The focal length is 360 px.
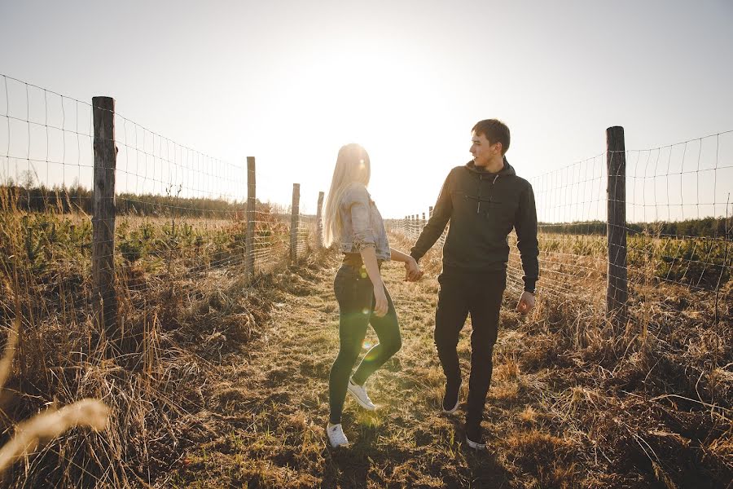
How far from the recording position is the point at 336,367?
230cm

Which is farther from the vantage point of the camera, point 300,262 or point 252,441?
point 300,262

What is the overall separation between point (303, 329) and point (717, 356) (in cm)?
401

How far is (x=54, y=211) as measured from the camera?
2.85m

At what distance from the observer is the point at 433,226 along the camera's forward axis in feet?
9.12

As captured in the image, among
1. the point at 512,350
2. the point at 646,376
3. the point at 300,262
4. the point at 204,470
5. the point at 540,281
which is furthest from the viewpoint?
the point at 300,262

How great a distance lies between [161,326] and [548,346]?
3.86 m

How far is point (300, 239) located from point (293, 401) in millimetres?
7971

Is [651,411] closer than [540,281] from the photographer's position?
Yes

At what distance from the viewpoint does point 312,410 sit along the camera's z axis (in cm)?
285

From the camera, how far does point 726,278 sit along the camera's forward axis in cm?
628

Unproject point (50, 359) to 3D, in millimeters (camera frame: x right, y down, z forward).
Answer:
(-1973, 715, 2248)

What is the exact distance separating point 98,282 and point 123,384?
0.92 meters

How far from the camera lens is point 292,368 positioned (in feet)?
11.8

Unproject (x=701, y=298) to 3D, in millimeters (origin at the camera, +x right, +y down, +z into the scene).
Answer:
(4874, 788, 5230)

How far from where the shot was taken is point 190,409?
8.86ft

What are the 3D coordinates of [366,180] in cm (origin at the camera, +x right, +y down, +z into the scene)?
(0, -41, 232)

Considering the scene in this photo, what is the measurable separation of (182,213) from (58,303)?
2.31m

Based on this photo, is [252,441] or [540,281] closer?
[252,441]

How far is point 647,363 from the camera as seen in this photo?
2738mm

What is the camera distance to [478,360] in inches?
96.6

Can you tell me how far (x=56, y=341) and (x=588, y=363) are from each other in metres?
4.17

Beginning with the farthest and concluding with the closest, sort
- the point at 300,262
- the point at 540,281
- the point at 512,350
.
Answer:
the point at 300,262
the point at 540,281
the point at 512,350
